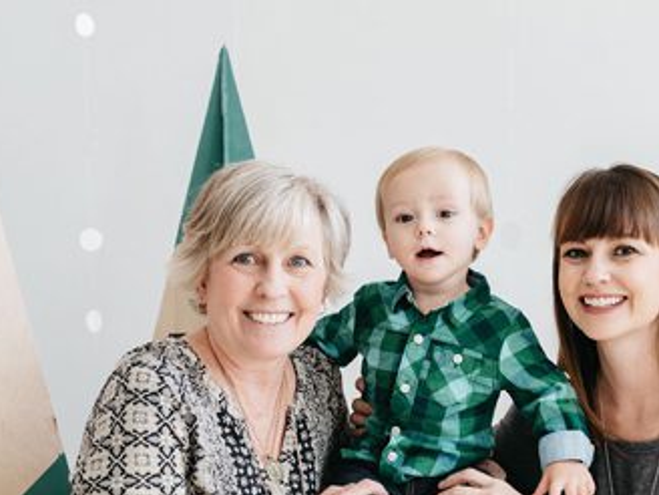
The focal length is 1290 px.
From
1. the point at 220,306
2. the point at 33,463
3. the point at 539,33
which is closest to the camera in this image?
the point at 220,306

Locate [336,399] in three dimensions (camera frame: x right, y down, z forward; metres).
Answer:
(0.01, 0.21, 1.78)

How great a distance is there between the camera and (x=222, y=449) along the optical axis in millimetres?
1549

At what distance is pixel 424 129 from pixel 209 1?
481 millimetres

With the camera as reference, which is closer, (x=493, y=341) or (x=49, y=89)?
(x=493, y=341)

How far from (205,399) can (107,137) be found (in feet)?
3.53

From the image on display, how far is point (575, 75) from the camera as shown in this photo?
2.47 meters

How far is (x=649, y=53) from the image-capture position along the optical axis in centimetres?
245

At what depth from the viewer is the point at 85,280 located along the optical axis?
253cm

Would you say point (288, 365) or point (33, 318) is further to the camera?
point (33, 318)

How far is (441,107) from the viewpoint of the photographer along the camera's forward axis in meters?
2.48

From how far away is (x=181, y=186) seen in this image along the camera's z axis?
253 cm

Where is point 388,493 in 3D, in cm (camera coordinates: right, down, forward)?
(8, 32, 166)

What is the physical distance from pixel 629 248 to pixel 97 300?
1.19m

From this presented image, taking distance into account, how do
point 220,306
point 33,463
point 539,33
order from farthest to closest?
point 539,33 → point 33,463 → point 220,306

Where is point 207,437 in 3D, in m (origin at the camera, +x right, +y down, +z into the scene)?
(-0.14, 0.22, 1.53)

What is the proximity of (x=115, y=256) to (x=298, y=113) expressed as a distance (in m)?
0.45

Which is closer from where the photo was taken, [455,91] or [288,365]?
[288,365]

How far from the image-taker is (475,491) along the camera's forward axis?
156 centimetres

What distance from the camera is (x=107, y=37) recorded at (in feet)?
8.25

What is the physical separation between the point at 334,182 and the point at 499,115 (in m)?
0.34

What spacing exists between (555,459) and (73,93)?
4.29 ft

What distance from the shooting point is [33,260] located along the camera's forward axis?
2.54m
